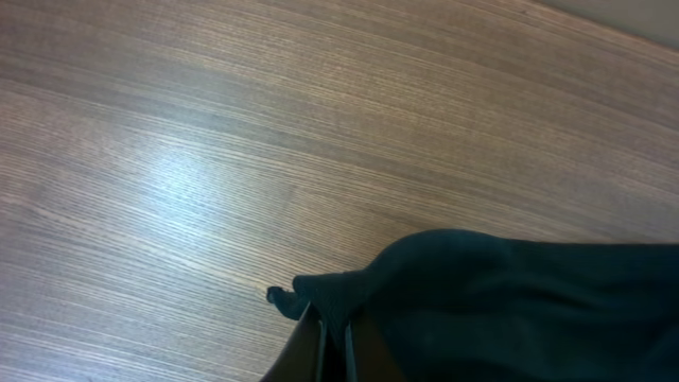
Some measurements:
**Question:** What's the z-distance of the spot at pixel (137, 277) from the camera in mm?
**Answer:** The spot at pixel (137, 277) appears at a camera distance of 283 mm.

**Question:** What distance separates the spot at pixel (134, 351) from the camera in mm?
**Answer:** The spot at pixel (134, 351) is at a depth of 272 mm.

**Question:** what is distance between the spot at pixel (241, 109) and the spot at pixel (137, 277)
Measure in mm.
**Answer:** The segment joining the spot at pixel (241, 109) and the spot at pixel (137, 277) has a length of 171 mm.

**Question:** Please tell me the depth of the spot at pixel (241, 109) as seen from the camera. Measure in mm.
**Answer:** Seen from the camera, the spot at pixel (241, 109) lies at a depth of 322 mm.

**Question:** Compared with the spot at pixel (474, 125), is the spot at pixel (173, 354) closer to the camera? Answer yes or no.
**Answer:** Yes

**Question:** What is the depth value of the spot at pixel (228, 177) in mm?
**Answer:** From the lens, the spot at pixel (228, 177) is about 308 mm away.

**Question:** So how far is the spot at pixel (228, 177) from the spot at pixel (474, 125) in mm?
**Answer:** The estimated distance from the spot at pixel (474, 125) to the spot at pixel (228, 177) is 241 mm.

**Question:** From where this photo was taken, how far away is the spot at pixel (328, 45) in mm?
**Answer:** In this image, the depth of the spot at pixel (328, 45) is roughly 345 mm.

